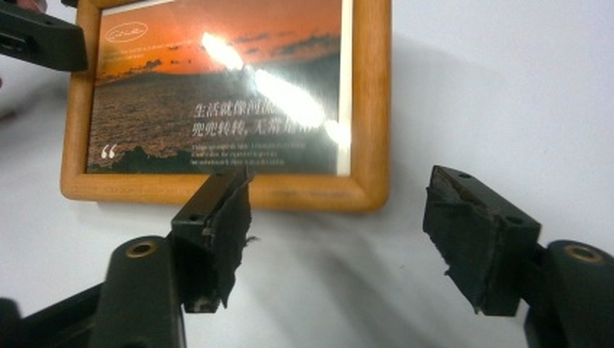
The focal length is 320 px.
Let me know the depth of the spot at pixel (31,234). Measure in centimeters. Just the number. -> 18.0
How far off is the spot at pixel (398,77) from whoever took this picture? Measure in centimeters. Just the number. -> 18.5
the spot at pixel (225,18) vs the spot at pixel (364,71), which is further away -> spot at pixel (225,18)
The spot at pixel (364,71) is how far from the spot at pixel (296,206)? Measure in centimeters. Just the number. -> 5.9
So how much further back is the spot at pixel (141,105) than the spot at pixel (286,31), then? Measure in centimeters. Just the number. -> 2.2
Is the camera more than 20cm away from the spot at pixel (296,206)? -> Nope.
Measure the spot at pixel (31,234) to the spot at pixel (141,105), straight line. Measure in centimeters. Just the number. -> 10.4
